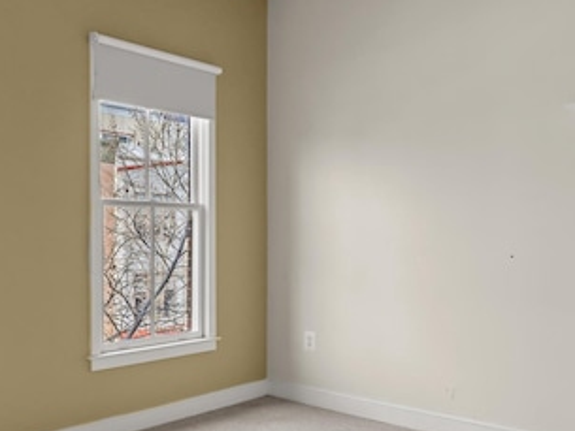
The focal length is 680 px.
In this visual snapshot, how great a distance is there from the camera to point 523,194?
3.69 metres

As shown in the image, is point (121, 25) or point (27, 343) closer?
point (27, 343)

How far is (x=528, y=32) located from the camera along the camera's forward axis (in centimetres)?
372

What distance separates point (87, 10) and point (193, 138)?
1.06 meters

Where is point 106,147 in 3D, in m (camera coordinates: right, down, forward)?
(-1.02, -0.38, 3.72)

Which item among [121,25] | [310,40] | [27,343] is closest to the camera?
[27,343]

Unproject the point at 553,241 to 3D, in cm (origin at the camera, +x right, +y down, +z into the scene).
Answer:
(131, 14, 359)

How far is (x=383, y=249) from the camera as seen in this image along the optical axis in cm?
419

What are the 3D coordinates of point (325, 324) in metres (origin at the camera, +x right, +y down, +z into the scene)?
(0.23, 0.71, 4.41)

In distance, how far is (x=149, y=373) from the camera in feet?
12.6

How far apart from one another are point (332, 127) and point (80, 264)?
189 cm

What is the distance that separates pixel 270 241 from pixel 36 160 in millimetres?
1909

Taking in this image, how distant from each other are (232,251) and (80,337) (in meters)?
1.32

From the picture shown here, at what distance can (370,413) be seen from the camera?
416 cm

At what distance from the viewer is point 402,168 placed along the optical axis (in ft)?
13.6

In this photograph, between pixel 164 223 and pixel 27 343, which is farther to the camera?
pixel 164 223

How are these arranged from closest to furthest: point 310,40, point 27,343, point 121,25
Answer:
1. point 27,343
2. point 121,25
3. point 310,40

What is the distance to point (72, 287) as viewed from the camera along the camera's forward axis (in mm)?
3402

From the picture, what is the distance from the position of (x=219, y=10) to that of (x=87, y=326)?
7.25ft

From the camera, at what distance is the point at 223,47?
443 cm

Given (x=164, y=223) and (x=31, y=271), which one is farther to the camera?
(x=164, y=223)

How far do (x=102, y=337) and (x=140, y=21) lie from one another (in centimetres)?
181

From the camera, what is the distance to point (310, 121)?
4.56 metres
